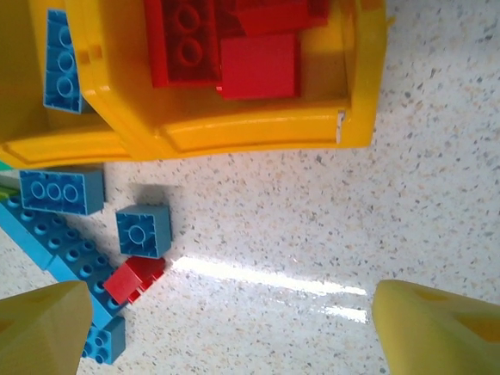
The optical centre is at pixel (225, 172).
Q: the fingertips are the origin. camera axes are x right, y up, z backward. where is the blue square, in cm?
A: (-5.8, -0.6, -13.7)
